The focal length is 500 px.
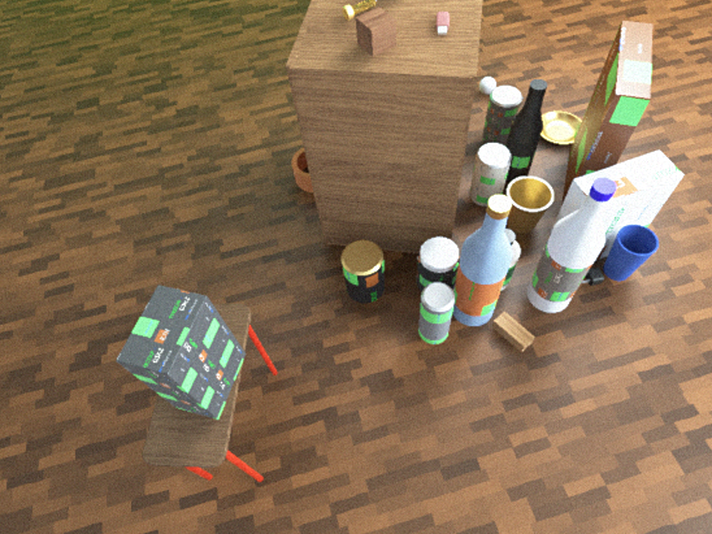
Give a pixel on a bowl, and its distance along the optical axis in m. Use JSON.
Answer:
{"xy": [560, 127], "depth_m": 1.139}

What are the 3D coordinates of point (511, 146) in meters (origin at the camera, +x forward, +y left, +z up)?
(0.993, -0.310, 0.242)

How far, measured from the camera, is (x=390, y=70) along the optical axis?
0.651 metres

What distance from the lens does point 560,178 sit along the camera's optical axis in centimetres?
106.5

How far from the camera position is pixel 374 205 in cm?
88.6

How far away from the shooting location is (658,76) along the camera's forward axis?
121.4cm

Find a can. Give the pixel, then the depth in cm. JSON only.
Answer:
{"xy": [500, 114], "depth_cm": 104.4}

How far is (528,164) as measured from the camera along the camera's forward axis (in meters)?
1.020

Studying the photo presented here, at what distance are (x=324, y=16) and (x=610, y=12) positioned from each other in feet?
3.398

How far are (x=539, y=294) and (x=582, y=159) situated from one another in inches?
10.26

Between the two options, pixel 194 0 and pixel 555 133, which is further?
pixel 194 0

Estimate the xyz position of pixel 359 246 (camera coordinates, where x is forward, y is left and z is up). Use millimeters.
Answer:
(875, -6, 37)

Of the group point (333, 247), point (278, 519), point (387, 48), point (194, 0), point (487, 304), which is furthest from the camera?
point (194, 0)

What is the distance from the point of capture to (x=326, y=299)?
37.36 inches

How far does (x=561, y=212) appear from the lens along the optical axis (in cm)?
86.7

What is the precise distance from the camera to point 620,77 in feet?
2.512

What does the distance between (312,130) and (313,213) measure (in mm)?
319

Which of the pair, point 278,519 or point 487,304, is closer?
point 278,519

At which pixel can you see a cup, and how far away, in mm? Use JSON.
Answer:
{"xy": [528, 198], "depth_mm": 996}

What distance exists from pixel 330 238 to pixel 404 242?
0.150 metres
